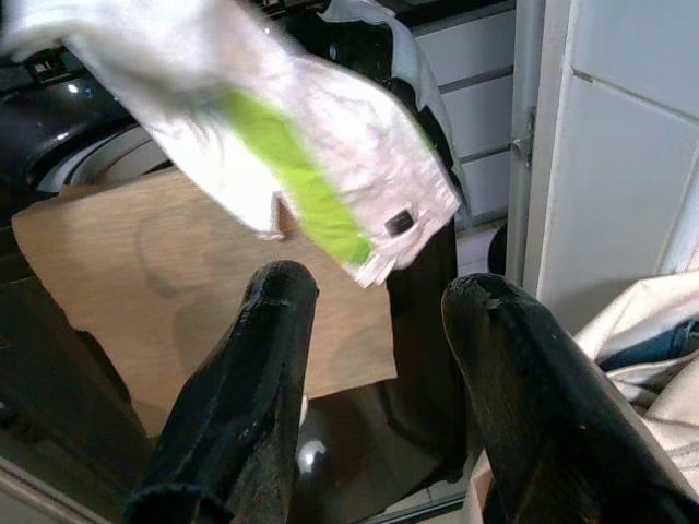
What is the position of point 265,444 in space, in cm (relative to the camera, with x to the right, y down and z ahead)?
(-1.1, 2.5, 5.8)

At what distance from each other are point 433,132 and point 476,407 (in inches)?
14.51

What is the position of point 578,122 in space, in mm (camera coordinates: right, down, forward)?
(177, -102, 329)

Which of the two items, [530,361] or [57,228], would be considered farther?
[57,228]

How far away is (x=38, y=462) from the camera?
58.7cm

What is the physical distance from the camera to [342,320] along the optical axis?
48.9 cm

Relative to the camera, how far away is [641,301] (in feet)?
0.94

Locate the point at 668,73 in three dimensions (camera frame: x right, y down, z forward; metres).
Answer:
(0.183, -0.103, 0.244)

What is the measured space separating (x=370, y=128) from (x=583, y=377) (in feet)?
1.16

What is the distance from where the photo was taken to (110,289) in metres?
0.42

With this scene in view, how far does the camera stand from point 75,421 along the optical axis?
54.8 cm

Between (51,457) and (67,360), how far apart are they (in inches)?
8.37

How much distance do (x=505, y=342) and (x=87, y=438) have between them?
0.66 metres

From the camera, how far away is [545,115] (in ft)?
1.16

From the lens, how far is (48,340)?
1.517ft

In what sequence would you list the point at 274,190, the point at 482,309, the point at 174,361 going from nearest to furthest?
the point at 482,309 < the point at 274,190 < the point at 174,361

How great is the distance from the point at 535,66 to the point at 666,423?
268mm

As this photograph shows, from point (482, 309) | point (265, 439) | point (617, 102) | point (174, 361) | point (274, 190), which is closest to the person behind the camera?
point (265, 439)

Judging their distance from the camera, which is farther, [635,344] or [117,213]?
[117,213]

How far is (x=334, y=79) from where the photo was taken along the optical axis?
0.39 metres

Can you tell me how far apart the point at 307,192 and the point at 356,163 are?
50 millimetres

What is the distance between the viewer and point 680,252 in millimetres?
281
